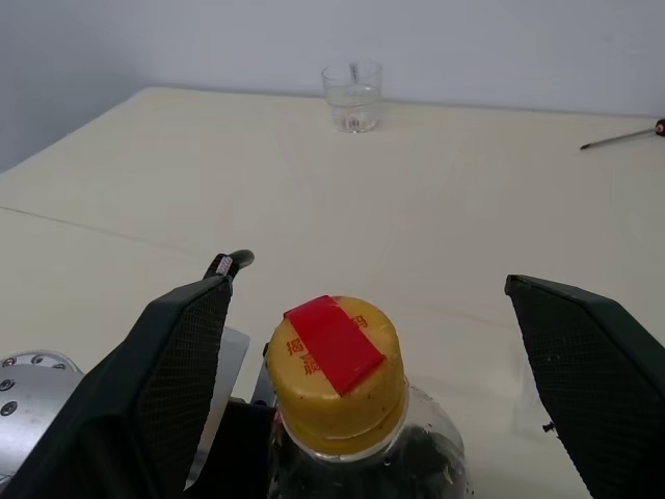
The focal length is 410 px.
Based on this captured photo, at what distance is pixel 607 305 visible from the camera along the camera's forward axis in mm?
75

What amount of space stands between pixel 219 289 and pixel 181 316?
1.6 centimetres

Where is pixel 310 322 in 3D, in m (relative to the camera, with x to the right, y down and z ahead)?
(-0.003, 0.017, 0.093)

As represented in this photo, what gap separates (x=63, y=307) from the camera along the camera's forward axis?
407mm

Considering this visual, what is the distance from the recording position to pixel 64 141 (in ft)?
2.27

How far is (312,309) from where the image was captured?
0.10 metres

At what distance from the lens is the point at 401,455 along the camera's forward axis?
98 millimetres

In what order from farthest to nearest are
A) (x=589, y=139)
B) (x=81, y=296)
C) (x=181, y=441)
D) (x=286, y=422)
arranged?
(x=589, y=139)
(x=81, y=296)
(x=286, y=422)
(x=181, y=441)

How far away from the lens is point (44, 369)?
15.9 cm

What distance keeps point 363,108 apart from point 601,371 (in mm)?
564

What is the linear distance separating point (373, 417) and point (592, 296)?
49 mm

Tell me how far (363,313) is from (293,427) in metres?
0.03

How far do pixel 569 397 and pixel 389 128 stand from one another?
565mm

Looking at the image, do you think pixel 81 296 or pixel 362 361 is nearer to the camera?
pixel 362 361

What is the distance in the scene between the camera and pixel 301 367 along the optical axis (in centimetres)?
8.6

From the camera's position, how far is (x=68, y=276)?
1.441ft

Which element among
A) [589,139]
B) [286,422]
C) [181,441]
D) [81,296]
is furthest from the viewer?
[589,139]

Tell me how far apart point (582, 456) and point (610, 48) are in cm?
62.0

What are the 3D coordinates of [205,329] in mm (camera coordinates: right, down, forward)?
(-24, 16, 82)

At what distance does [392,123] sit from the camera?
611 mm

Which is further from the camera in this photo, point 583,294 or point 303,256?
point 303,256

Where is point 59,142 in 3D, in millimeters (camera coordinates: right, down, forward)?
(-454, -182, 695)

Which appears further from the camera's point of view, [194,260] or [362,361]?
[194,260]
